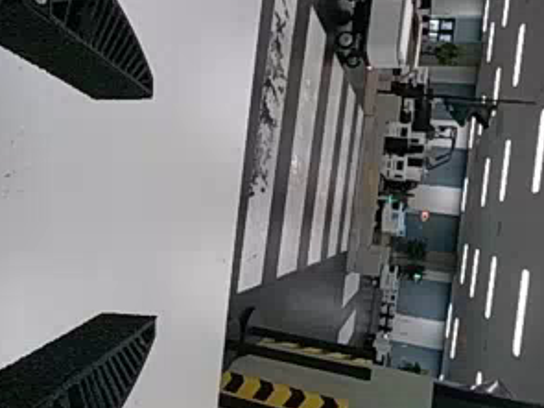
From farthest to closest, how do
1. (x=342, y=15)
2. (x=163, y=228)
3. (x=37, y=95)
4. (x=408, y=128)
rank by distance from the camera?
(x=408, y=128)
(x=342, y=15)
(x=163, y=228)
(x=37, y=95)

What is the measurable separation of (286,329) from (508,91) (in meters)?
7.636

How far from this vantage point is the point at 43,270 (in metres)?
0.336

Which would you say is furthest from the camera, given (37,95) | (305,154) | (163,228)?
(305,154)

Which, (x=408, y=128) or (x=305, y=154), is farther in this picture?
(x=408, y=128)

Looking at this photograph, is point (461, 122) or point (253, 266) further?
point (461, 122)

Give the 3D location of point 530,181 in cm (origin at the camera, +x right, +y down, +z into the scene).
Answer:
(402.7, -34.6, 592.9)

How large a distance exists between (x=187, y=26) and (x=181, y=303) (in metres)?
0.344

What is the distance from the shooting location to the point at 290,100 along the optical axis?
308.0 centimetres

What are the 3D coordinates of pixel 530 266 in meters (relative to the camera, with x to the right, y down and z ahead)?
(3.690, 0.899, 5.428)

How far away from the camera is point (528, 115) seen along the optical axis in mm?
6470

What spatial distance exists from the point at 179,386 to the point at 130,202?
28.2 centimetres

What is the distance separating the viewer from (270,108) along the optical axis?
8.843 feet

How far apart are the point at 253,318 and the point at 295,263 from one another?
37.18 inches

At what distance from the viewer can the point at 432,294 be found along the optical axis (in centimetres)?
1246.5

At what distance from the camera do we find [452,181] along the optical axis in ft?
39.441

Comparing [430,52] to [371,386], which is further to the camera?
[430,52]

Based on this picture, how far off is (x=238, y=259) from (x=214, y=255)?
1.934 m

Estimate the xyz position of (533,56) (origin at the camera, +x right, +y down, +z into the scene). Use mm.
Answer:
(4518, -2554, 6543)

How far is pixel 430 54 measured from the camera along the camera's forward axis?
1269.6 cm

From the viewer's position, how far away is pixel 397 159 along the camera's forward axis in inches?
347.34

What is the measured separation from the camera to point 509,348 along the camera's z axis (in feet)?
19.167

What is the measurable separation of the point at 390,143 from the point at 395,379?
7067 millimetres
